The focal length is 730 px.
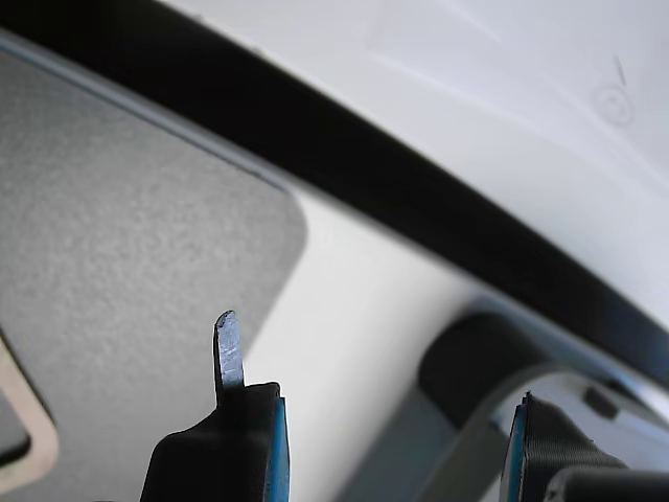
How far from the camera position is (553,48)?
12.66 inches

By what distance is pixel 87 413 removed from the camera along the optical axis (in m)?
0.265

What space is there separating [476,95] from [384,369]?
0.130m

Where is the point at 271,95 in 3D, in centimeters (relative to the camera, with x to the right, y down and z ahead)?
(-3.1, -7.0, 28.6)

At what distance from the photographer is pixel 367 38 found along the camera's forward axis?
28.8cm

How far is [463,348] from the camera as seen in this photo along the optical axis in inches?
12.11

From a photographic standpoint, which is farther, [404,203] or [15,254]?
[404,203]

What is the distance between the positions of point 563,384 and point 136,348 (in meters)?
0.173

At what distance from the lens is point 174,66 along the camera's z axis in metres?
0.267

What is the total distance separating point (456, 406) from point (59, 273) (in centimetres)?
16.9

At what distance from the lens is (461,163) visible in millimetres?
328

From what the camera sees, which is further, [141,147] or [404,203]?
[404,203]

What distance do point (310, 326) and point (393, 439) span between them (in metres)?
0.081

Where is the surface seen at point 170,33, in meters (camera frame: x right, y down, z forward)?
(-0.069, -0.091, 0.261)

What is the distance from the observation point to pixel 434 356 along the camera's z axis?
315 millimetres

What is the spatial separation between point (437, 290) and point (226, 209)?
0.334ft

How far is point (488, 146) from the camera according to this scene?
1.081 feet

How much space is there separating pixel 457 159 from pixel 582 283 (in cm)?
11.8

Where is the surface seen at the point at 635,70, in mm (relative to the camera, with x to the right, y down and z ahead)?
(155, -106, 344)

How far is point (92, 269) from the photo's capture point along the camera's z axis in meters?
0.244
